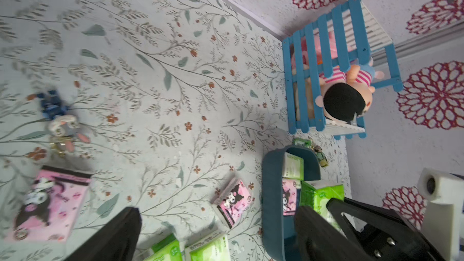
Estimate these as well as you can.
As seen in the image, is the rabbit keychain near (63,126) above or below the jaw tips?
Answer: above
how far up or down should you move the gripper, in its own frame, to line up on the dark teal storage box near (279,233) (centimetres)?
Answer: down: 27.6
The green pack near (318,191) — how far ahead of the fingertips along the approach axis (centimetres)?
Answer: 10.2
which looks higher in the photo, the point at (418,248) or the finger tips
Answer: the finger tips
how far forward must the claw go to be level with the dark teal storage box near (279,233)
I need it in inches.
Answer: 6.2
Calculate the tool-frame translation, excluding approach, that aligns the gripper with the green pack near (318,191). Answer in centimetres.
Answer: right: 13.0 and down: 9.9
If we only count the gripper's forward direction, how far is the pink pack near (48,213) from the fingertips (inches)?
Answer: 2.7
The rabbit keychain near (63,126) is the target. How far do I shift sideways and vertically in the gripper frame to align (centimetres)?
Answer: left: 20.8 and down: 2.3
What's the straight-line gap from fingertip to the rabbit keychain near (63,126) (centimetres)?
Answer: 24.9
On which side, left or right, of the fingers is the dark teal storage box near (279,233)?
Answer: right
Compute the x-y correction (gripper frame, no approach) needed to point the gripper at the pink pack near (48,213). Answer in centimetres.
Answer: left: 20.2 and down: 9.5
